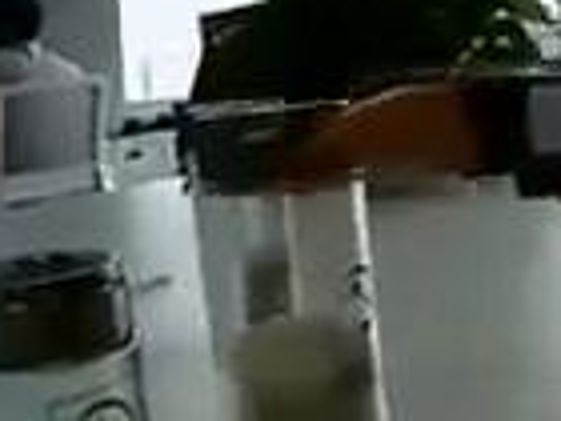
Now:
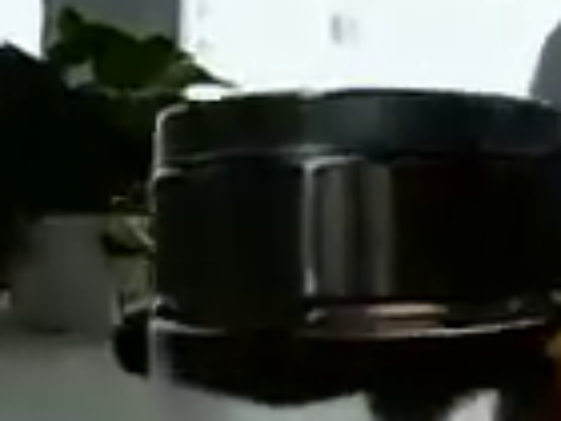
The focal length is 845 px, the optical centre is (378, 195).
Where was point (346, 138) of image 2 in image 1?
moved
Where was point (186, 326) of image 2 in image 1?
moved
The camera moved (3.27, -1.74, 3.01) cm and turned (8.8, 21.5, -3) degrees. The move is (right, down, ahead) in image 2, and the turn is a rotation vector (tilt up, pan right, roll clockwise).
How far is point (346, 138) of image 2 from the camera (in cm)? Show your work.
In image 1: it moved, so can't triangulate
Depth by eye ≈ 8.5 cm
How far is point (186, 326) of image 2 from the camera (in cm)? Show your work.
In image 1: it moved, so can't triangulate
Depth by eye ≈ 9.1 cm
